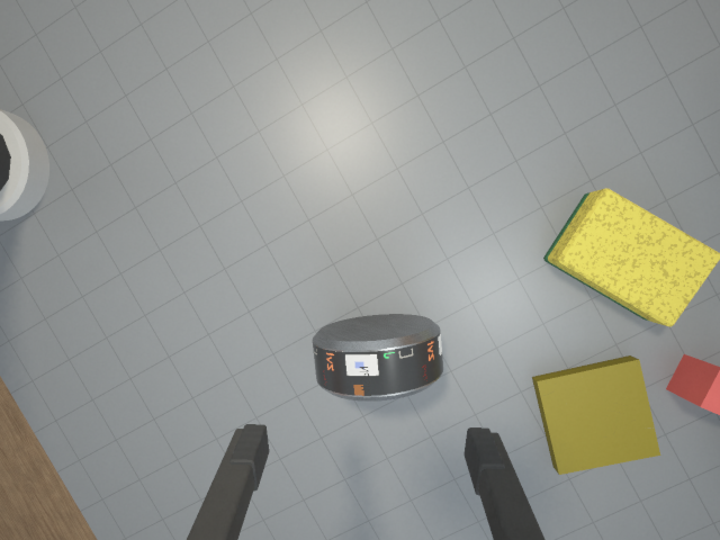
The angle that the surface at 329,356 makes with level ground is 40°.
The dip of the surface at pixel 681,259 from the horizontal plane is 0°.
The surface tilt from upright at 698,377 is 0°.
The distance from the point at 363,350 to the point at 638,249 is 19.9 cm.
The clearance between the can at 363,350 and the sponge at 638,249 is 9.5 cm.
